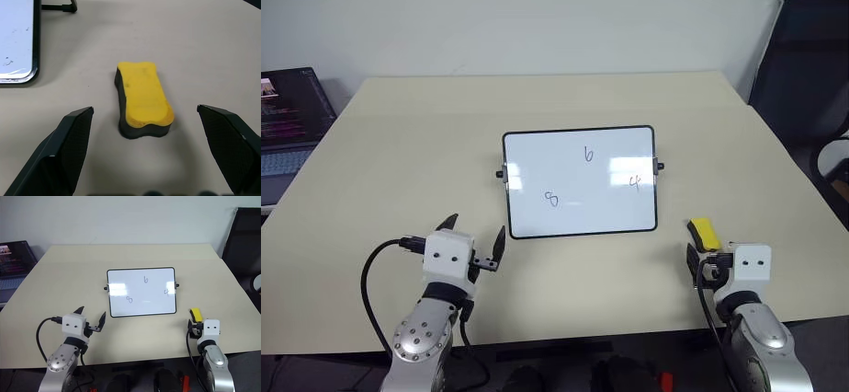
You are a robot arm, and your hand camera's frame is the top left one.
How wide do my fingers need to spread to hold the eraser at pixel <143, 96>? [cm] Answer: 3.6 cm
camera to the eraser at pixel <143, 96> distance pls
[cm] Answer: 11.7 cm
